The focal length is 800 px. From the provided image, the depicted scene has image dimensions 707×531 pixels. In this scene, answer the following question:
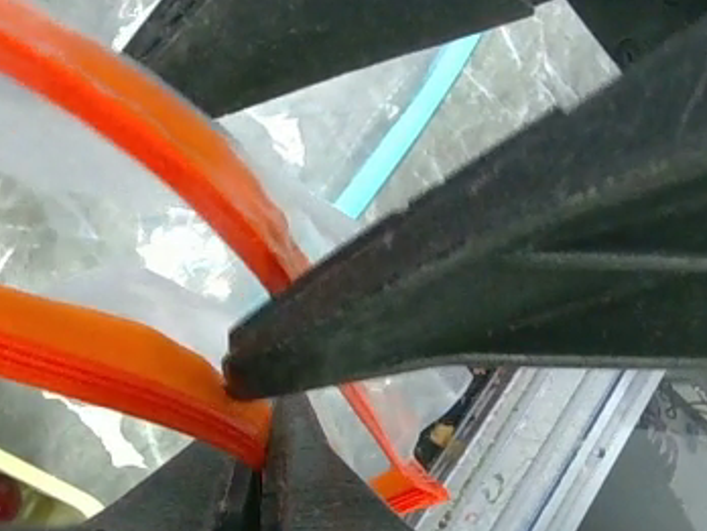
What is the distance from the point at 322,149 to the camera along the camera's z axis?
414 millimetres

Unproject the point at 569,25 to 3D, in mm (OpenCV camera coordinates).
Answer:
(138, -153, 523)

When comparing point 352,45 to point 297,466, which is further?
point 352,45

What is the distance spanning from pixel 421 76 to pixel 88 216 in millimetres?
202

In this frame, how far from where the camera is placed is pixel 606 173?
0.236ft

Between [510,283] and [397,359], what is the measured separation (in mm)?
17

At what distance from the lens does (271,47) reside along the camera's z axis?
120 millimetres

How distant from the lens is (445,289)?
0.279 feet

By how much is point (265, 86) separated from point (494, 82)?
37.9 centimetres

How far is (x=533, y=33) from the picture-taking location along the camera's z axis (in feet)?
1.66

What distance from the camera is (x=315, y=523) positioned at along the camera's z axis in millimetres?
81

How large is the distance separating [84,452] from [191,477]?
26.7 centimetres

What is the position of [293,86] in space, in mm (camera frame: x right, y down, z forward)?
(-10, -29, 130)

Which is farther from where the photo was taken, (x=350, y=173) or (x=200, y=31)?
(x=350, y=173)

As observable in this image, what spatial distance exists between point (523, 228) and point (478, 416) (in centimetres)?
39.0

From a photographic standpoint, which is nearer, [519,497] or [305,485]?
[305,485]

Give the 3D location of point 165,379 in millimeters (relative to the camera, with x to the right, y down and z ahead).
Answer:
(-24, 15, 101)

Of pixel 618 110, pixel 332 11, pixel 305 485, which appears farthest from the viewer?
pixel 332 11

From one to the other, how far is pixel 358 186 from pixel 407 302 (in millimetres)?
334

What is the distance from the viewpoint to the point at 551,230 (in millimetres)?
81

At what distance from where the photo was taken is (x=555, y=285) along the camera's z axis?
0.10 m

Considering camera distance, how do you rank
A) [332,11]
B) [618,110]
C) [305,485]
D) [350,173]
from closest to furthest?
[618,110], [305,485], [332,11], [350,173]

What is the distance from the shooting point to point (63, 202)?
0.35m
